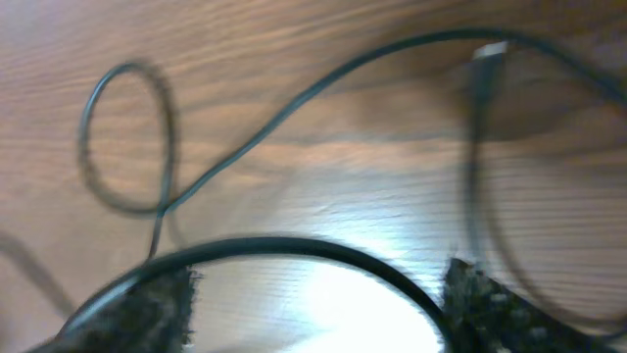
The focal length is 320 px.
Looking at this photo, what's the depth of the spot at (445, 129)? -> About 15.3 cm.
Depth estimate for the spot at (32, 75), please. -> About 26.8 cm.
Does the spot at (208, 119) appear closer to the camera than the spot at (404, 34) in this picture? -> Nope.
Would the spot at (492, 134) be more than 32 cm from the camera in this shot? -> Nope.
